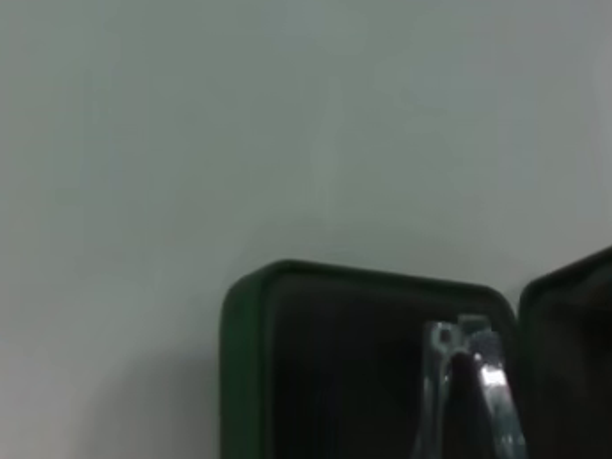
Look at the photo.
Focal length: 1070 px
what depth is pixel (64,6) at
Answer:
Roughly 21.9 centimetres
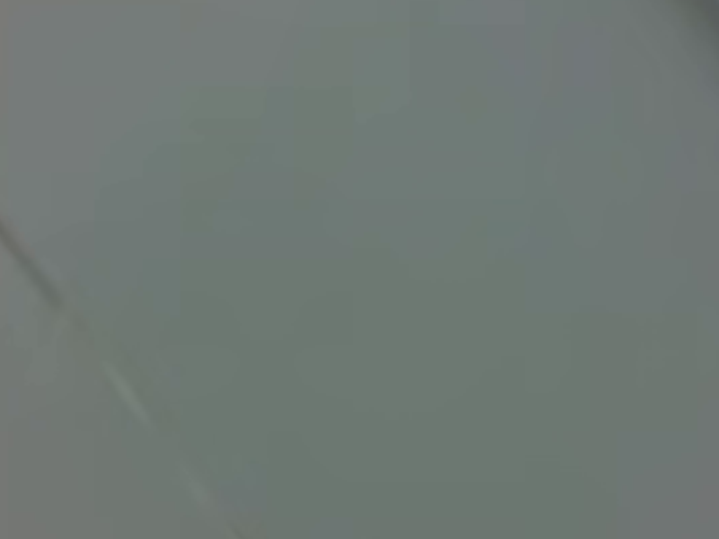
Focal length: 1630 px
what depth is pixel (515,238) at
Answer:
Roughly 77.0 centimetres
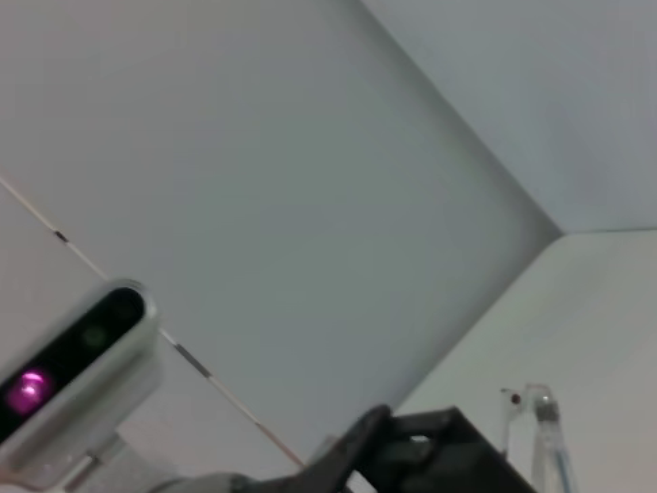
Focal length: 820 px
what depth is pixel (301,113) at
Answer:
Roughly 76.1 centimetres
